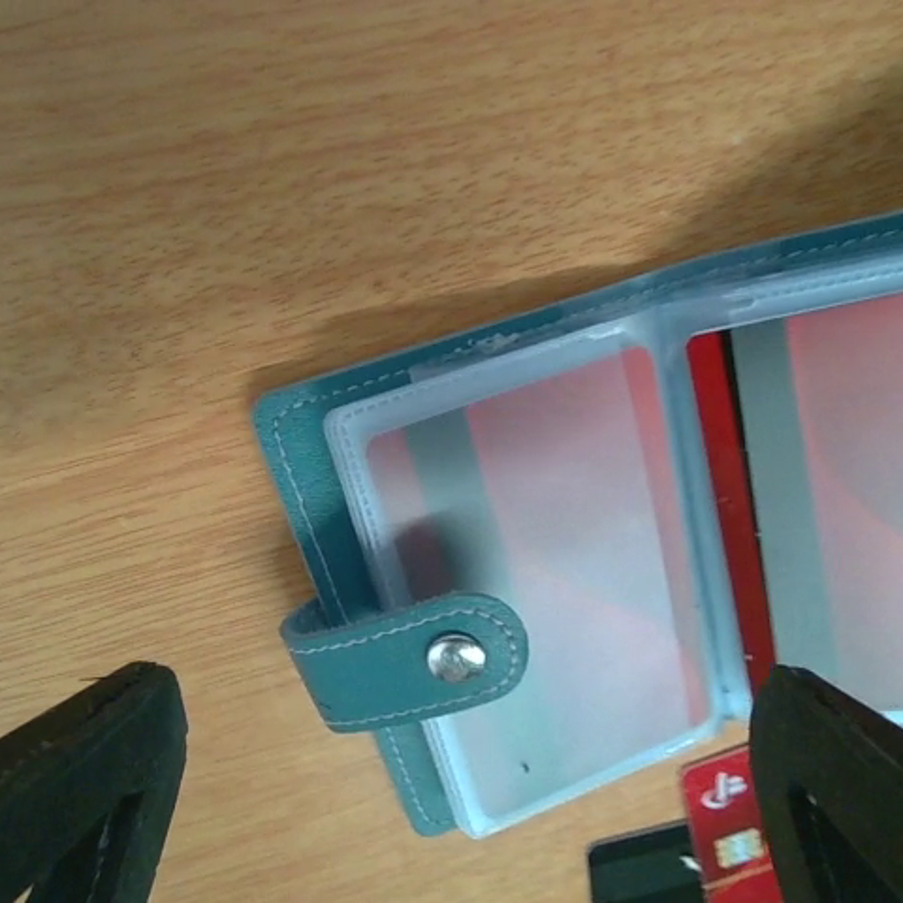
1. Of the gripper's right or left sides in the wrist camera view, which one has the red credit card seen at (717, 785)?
Right.
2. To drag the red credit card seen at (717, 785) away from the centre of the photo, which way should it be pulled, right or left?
Right.
